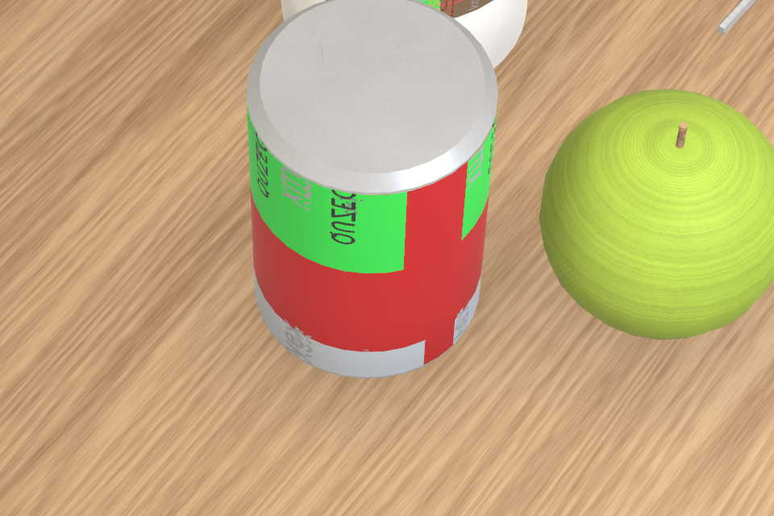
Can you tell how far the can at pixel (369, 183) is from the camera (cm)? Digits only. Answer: 69.5
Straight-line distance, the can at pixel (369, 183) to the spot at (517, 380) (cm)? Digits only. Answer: 11.9
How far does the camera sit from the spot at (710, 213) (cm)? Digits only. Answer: 74.0
